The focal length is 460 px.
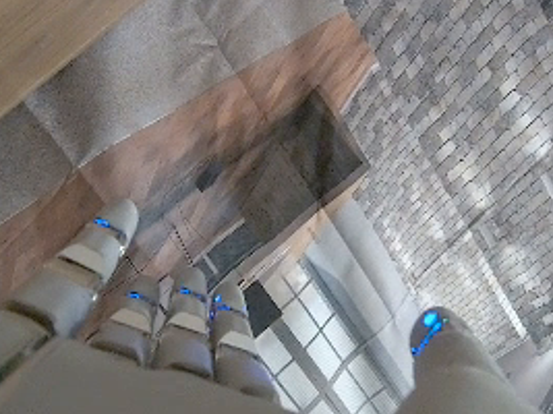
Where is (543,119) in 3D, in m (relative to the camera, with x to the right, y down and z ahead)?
(0.403, -0.119, 0.712)

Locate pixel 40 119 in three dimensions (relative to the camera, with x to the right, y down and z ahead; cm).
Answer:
(-25.8, -8.6, 51.4)

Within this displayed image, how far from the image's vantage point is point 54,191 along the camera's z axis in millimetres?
516

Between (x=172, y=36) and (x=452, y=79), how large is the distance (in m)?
0.384

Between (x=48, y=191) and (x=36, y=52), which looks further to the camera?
(x=48, y=191)

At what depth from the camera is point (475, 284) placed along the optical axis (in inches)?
26.53

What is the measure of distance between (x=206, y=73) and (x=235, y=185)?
12.7 centimetres

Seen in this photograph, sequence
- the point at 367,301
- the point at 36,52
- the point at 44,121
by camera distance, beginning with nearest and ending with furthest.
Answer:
the point at 36,52
the point at 44,121
the point at 367,301

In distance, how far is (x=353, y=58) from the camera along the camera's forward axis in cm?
62.0

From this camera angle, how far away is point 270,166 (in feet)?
1.937

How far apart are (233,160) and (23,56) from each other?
0.785 feet

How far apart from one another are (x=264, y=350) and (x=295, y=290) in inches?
3.28

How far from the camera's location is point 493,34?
69.2 centimetres

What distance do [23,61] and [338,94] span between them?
35.8 centimetres

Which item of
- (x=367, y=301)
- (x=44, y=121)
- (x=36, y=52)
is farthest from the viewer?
(x=367, y=301)

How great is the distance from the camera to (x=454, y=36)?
671 mm

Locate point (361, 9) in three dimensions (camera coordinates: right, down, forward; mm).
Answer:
(110, -233, 626)

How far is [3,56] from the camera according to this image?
41.1cm

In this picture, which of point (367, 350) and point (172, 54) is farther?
point (367, 350)

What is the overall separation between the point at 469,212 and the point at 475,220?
0.016 m

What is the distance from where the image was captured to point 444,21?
0.666 metres

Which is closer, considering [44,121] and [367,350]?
[44,121]

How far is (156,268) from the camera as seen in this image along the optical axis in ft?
1.740
